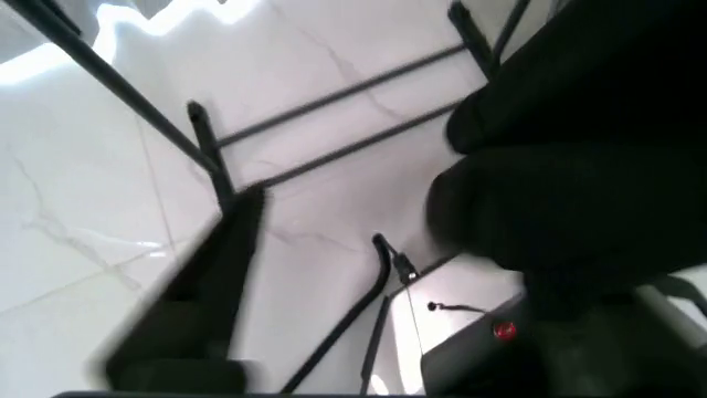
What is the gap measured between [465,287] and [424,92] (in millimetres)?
560

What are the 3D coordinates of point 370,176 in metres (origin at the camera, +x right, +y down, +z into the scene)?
(0.048, -0.052, 0.860)

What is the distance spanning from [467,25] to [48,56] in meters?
1.048

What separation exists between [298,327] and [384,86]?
613mm

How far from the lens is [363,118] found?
900 mm

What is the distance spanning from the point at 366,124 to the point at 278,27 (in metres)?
0.358

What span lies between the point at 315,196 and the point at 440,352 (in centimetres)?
45.3

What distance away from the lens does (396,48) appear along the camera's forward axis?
949 millimetres

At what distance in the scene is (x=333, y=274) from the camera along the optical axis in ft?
2.595

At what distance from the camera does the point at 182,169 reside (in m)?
0.842

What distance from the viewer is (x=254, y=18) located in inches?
37.67

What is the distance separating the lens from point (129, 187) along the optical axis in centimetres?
82.5

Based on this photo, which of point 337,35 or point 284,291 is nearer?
point 284,291

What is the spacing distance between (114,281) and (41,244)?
18.2 centimetres

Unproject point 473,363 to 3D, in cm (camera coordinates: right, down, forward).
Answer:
(17.3, 23.2, 50.6)

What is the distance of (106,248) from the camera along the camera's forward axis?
0.791 meters

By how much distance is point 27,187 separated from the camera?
80.9 centimetres

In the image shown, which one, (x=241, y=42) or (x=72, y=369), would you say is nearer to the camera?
(x=72, y=369)

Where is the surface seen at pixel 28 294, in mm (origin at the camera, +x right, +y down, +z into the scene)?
(-682, 204, 759)

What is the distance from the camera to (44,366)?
2.386 ft

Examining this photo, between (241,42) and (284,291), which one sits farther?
(241,42)
